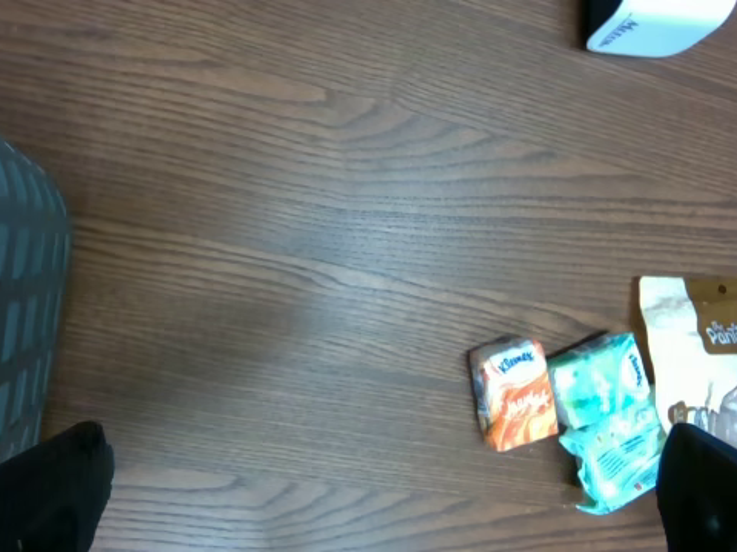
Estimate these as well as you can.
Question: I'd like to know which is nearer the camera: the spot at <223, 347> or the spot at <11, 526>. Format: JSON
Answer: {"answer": "spot at <11, 526>"}

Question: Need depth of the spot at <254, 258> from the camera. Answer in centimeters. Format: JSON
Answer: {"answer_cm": 35}

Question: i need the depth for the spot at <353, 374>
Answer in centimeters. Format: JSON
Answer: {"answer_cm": 37}

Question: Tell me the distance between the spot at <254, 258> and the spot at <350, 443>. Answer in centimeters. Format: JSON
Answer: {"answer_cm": 15}

